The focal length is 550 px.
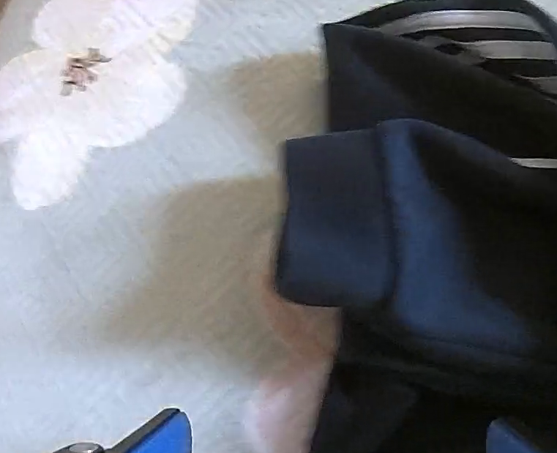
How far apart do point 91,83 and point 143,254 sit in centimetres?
13.7

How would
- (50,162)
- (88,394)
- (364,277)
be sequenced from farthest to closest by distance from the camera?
(50,162) > (88,394) > (364,277)

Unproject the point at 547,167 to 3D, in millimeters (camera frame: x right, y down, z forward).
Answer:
(132, -32, 248)

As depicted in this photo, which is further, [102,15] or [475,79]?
[102,15]

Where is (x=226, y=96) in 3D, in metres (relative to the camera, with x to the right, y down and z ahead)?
(-0.033, -0.080, 0.331)

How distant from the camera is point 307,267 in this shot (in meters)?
0.232

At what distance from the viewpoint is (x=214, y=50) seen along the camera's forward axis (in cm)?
34.5

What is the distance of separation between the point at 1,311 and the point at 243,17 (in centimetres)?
24.6

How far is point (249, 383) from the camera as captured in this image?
0.890 feet

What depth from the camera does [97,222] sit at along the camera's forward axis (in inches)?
12.57

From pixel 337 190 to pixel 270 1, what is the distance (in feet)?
0.578

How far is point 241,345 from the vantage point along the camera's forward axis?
279 millimetres

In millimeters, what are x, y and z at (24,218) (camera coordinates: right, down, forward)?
(-167, -9, 333)

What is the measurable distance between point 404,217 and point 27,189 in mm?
248

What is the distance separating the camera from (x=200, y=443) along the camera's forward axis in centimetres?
26.5

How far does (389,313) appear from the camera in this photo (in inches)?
8.78

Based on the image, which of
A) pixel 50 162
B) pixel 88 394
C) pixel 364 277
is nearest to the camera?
pixel 364 277

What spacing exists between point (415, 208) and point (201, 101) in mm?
159

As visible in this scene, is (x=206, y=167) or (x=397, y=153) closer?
(x=397, y=153)

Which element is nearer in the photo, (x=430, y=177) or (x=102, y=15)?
(x=430, y=177)

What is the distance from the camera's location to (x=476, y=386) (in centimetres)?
22.9

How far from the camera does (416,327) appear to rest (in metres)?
0.223

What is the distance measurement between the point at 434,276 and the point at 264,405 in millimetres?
108
